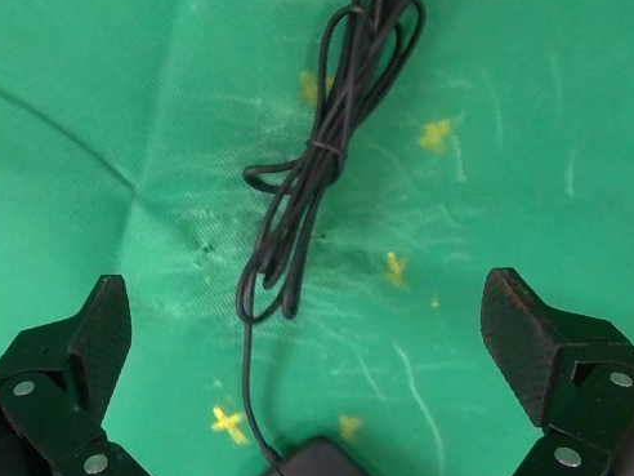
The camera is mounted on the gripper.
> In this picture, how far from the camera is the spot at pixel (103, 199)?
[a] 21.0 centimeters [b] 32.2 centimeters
[a] 21.0 centimeters
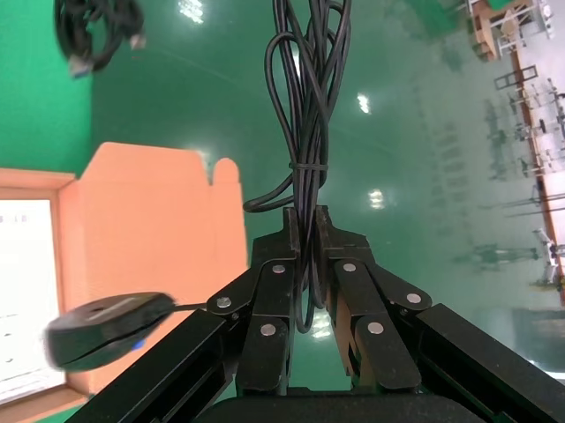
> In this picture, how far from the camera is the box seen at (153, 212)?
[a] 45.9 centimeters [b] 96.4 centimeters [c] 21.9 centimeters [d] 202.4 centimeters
[a] 45.9 centimeters
